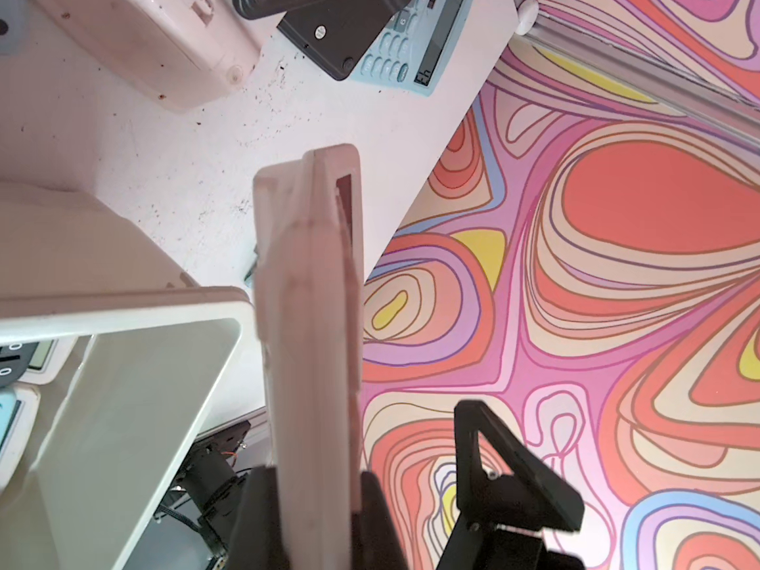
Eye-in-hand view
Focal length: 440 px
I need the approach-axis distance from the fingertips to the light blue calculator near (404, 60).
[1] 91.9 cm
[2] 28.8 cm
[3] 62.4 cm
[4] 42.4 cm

4

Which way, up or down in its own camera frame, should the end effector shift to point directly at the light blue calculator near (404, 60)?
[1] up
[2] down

1

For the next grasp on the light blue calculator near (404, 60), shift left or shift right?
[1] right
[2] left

1

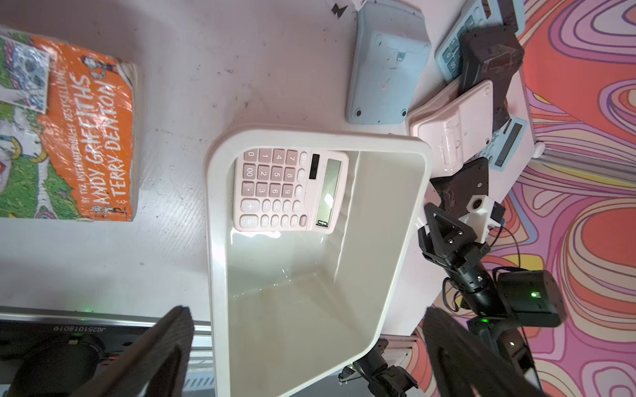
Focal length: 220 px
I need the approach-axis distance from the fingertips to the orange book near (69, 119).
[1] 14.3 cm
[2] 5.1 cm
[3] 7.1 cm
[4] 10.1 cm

4

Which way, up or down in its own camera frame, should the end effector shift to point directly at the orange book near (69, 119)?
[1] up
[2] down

1

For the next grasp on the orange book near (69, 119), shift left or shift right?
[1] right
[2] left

2

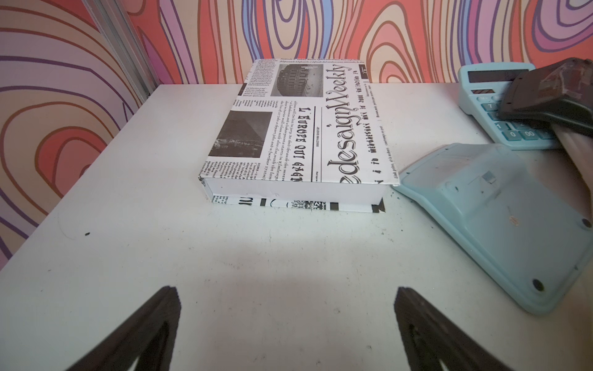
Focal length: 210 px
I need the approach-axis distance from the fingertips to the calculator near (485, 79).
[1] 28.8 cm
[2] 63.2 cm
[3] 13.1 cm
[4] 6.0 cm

1

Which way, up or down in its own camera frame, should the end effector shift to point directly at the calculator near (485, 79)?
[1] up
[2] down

1

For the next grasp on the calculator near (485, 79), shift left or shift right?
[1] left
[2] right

2

